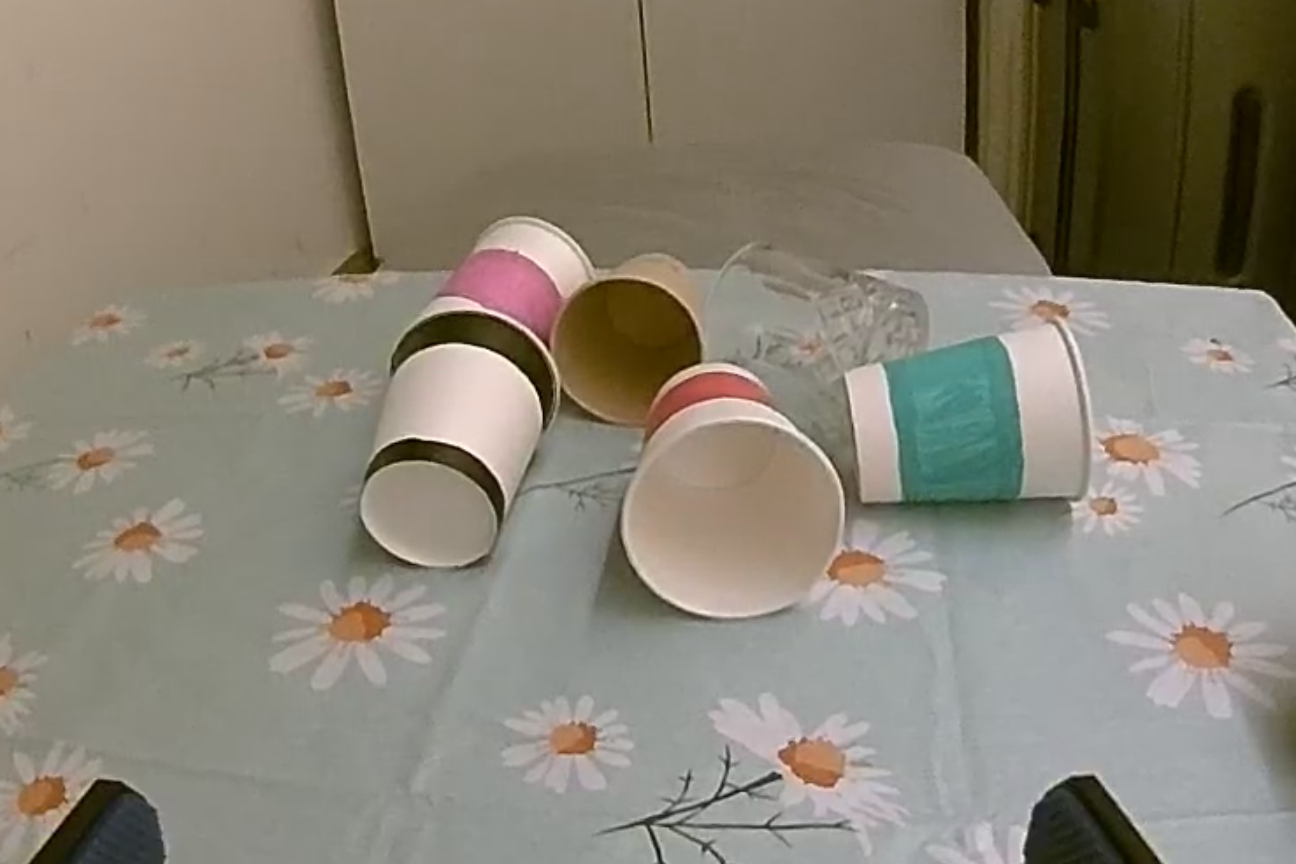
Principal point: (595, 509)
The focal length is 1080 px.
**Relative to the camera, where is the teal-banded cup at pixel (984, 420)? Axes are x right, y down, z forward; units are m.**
(0.147, -0.029, 0.380)

